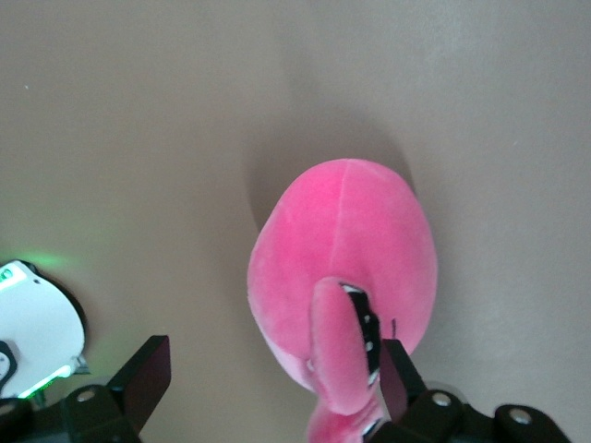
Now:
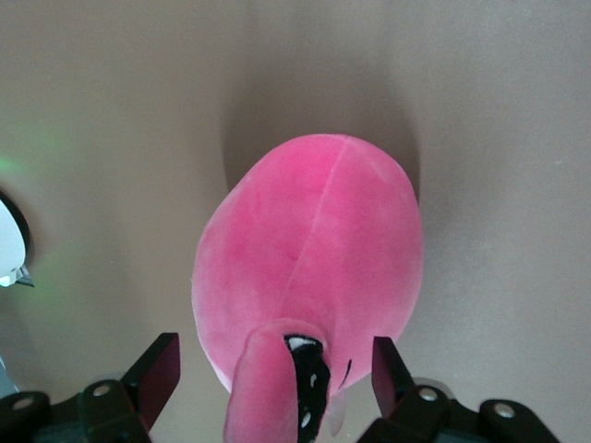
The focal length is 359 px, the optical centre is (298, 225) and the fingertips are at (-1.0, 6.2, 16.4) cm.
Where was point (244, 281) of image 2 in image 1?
[296, 270]
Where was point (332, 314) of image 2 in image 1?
[370, 278]
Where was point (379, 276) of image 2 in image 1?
[399, 246]
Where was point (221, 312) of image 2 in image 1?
[282, 302]
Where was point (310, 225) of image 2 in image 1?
[337, 219]
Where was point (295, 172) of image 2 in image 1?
[316, 187]
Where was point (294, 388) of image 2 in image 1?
[355, 315]
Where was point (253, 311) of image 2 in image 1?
[308, 289]
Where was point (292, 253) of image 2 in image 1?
[328, 241]
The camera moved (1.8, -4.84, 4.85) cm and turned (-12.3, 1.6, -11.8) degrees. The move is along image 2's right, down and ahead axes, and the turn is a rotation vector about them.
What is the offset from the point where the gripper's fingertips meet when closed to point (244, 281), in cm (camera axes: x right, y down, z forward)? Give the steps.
Same point in image 1: (296, 270)
Lens distortion: small
Corrected for the turn = (296, 270) rotated by (12.3, -1.6, 11.8) degrees = (285, 191)
Shift in y = 191 − 281 = -90 px
Pixels from centre = 191 − 225 = -34 px
Depth = (focal length × move down − pixels from centre × move ahead) / shift = (359 × (-4.84) − (-34) × 4.85) / (-90) = (-1737.56 − (-164.9)) / (-90) = -1572.66 / (-90) = 17.5 cm
Right of the camera = (x − centre x) × depth / focal length = (244 − 298) × 17.5 / 359 = -2.6 cm
Down from the camera = (y − centre y) × depth / focal length = (281 − 225) × 17.5 / 359 = 2.7 cm
From the fingertips = (right, down, depth) − fingertips = (-2.6, 2.7, 17.5) − (-1.0, 6.2, 16.4) = (-1.6, -3.5, 1.1) cm
Between the fingers? no
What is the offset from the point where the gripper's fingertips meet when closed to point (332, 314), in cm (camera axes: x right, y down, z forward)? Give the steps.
Same point in image 1: (370, 278)
Lens distortion: small
Corrected for the turn = (370, 278) rotated by (12.3, -1.6, 11.8) degrees = (355, 213)
Shift in y = 213 − 314 = -101 px
Pixels from centre = 213 − 225 = -12 px
Depth = (focal length × move down − pixels from centre × move ahead) / shift = (359 × (-4.84) − (-12) × 4.85) / (-101) = (-1737.56 − (-58.2)) / (-101) = -1679.36 / (-101) = 16.6 cm
Right of the camera = (x − centre x) × depth / focal length = (332 − 298) × 16.6 / 359 = 1.6 cm
Down from the camera = (y − centre y) × depth / focal length = (314 − 225) × 16.6 / 359 = 4.1 cm
From the fingertips = (right, down, depth) − fingertips = (1.6, 4.1, 16.6) − (-1.0, 6.2, 16.4) = (2.6, -2.1, 0.2) cm
Between the fingers? no
